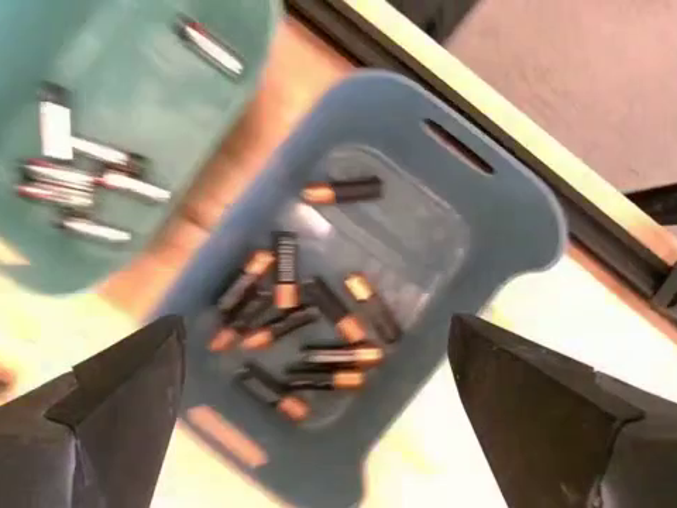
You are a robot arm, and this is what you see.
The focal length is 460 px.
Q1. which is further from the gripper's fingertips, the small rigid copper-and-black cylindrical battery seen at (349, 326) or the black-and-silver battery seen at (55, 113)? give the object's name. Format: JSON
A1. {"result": "black-and-silver battery"}

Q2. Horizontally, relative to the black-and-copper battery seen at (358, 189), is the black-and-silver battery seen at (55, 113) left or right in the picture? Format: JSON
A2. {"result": "left"}

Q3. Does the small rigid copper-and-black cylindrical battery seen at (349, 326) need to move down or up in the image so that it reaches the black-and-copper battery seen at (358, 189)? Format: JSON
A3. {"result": "up"}

